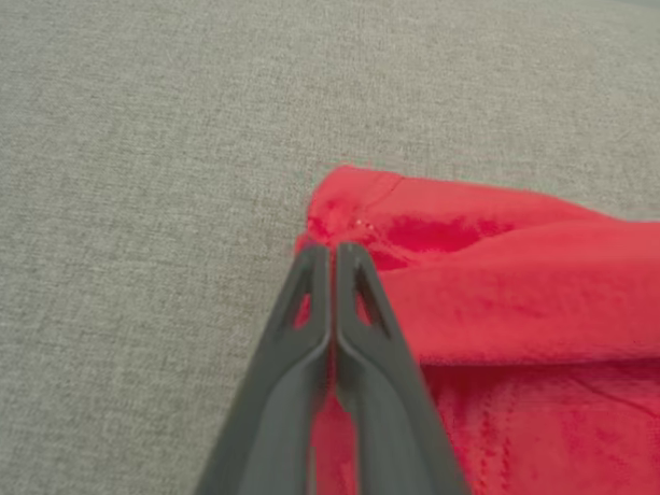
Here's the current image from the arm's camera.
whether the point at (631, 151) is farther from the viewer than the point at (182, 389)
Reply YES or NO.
YES

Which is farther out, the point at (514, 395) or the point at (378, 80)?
the point at (378, 80)

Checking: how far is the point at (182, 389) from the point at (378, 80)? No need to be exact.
approximately 15 cm

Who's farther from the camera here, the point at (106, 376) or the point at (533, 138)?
the point at (533, 138)

